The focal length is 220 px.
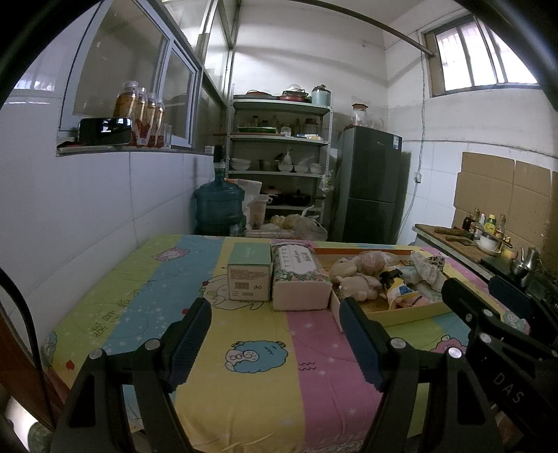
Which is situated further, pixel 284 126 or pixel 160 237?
pixel 284 126

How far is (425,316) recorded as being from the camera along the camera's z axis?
0.910 ft

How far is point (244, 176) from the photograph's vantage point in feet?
6.87

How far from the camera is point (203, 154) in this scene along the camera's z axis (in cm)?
118.1

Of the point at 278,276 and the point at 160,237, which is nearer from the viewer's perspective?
the point at 278,276

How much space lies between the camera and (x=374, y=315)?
0.26 metres

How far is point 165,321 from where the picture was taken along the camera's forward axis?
0.862 ft

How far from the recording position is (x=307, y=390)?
0.18 m

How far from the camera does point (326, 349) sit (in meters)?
0.24

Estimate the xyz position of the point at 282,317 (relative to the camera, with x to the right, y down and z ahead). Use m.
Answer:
(0.008, 0.108, 0.299)

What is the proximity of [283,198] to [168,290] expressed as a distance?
6.350ft

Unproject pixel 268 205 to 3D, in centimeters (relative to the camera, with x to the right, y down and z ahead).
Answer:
(-8.3, -36.4, 204.9)

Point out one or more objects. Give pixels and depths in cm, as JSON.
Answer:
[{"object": "green box", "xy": [249, 275], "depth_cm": 31.2}, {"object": "tissue pack", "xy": [300, 275], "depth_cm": 30.0}, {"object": "quilt", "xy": [244, 383], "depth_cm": 18.9}]

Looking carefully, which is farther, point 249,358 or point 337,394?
point 249,358

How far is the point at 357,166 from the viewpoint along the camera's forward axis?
1817 millimetres

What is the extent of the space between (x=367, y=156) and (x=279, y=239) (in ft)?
5.43

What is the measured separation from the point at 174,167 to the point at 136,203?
0.32 metres

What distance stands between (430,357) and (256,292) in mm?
276
